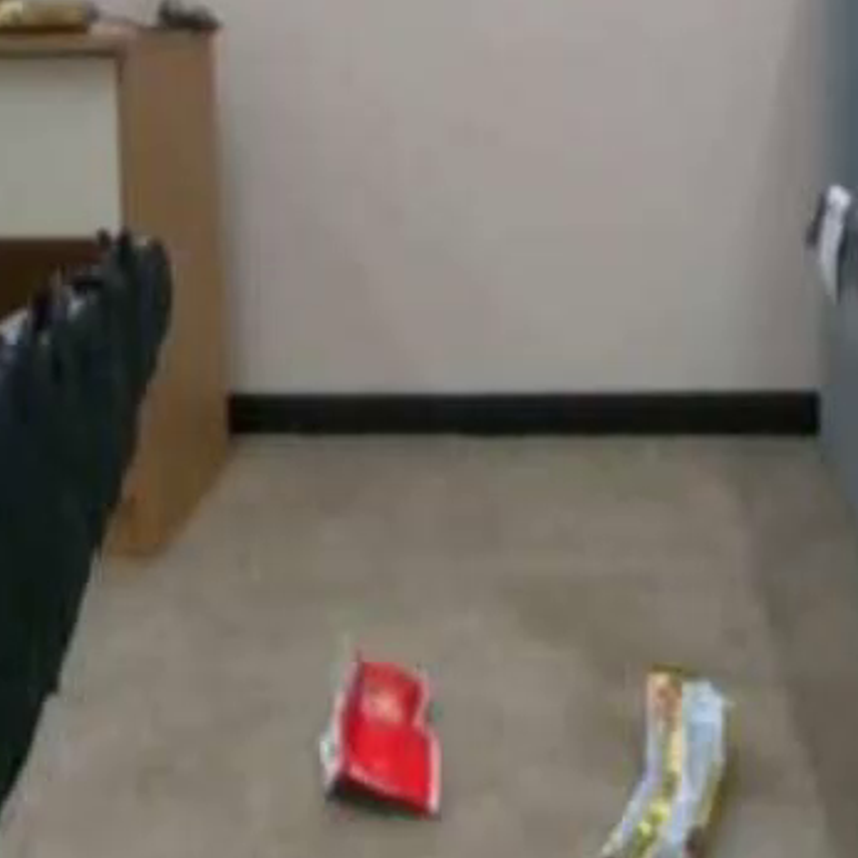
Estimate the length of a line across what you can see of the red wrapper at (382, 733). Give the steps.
True span ≈ 8.9 cm
Edge pixels: (330, 722), (436, 745)
Apparent span = √((436 - 330)² + (745 - 722)²) = 108 px
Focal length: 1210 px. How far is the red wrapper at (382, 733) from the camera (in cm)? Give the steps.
Depth = focal length · true span / apparent span = 1210 · 8.9 / 108 = 99.7 cm
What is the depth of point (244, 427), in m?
1.743
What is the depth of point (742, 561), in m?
1.366
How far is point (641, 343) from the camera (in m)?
1.726
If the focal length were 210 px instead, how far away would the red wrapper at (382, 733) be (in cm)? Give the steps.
Depth = focal length · true span / apparent span = 210 · 8.9 / 108 = 17.3 cm
